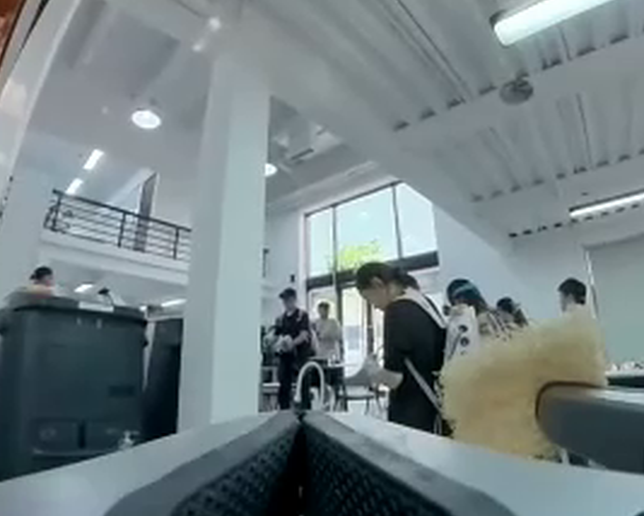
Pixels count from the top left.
The camera sees point x=237, y=343 at a depth of 1.4 m.
Taking depth into account, point x=476, y=150 and point x=223, y=230 are 3.0 m apart.
The actual distance between point x=411, y=131 and point x=309, y=73 is close to 1.2 m.
From where the picture was taken, point x=309, y=73 is about 2.2 m away.
The estimated distance from point x=570, y=432 to point x=278, y=20 is 2.4 m.
In camera coordinates, point x=411, y=131 has a depth of 3.1 m.
The estimated depth of point x=223, y=230 from the camera is 1.5 m.
Of point x=476, y=150 and point x=570, y=432, the one nearer the lens is point x=570, y=432.
